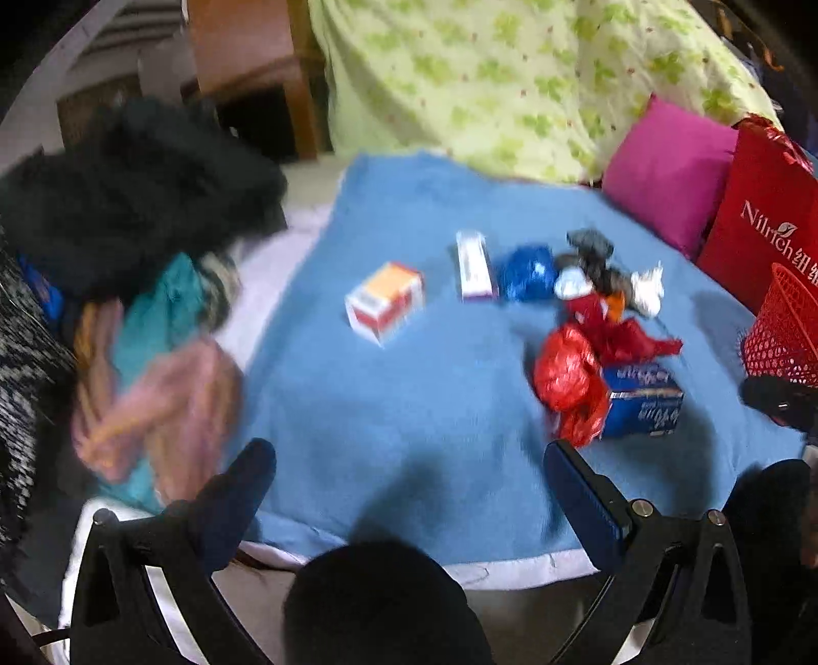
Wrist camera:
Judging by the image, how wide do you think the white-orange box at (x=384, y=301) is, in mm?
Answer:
Roughly 59 mm
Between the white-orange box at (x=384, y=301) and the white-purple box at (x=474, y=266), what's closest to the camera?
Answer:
The white-orange box
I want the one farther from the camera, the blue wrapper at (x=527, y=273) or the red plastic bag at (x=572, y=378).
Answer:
The blue wrapper
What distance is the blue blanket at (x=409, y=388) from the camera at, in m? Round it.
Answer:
Roughly 0.29 m
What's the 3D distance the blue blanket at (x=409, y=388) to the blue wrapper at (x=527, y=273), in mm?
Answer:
Roughly 188 mm
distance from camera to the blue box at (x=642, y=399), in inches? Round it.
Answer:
Roughly 9 in
